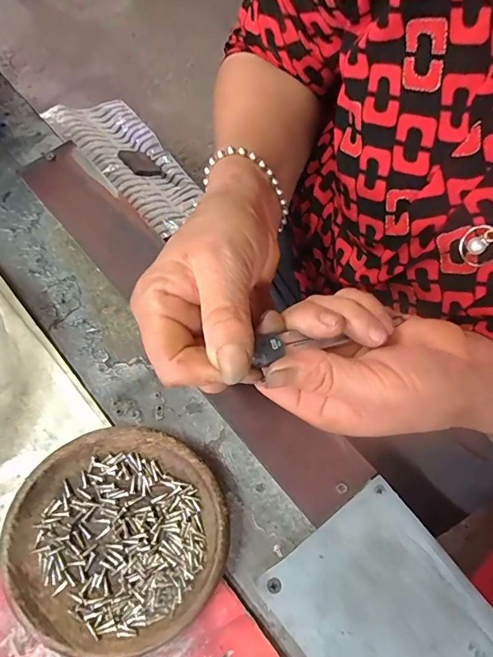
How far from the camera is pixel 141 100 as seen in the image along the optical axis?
3.997 ft

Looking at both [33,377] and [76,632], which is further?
[33,377]

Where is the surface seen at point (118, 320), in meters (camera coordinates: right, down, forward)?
(-0.086, -0.005, 0.289)

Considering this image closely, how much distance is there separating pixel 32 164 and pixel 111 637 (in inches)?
12.56

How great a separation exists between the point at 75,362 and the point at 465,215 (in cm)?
25.1

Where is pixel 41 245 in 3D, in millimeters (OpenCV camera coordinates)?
(-145, -58, 306)

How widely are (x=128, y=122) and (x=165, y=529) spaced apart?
43.00 inches

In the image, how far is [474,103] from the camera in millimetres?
205

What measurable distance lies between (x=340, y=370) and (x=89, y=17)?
1.614 meters

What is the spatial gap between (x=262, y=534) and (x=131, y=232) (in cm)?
22.4

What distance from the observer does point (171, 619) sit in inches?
8.20

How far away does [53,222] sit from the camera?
313 millimetres

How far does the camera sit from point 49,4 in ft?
4.344

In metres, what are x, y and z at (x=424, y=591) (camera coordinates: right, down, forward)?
(0.098, 0.145, 0.222)

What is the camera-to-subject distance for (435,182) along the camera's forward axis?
0.233 m

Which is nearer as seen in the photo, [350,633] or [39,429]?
[350,633]

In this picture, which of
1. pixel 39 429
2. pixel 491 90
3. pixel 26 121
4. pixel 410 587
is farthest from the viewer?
pixel 26 121

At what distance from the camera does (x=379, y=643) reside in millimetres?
213

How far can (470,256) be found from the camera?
245mm

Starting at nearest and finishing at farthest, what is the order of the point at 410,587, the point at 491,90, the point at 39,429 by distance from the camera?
the point at 491,90 < the point at 410,587 < the point at 39,429

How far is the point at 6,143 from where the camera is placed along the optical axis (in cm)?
33.8

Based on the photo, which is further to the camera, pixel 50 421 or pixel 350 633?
pixel 50 421

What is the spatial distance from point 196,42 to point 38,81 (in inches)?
19.63
